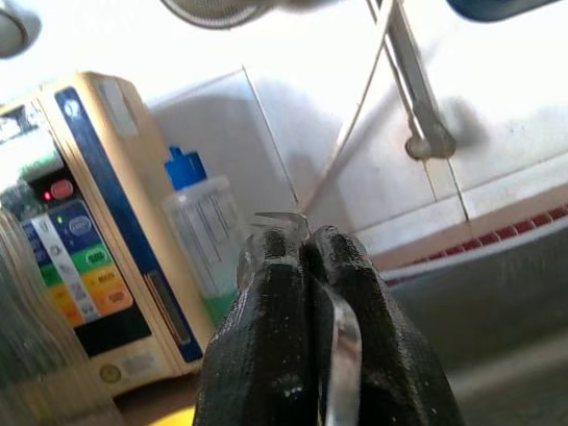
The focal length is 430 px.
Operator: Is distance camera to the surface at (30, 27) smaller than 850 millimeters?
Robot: Yes
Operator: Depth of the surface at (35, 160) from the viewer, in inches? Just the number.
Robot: 13.1
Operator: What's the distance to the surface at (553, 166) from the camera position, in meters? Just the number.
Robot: 0.520
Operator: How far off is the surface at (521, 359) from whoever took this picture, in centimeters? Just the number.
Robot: 45.7
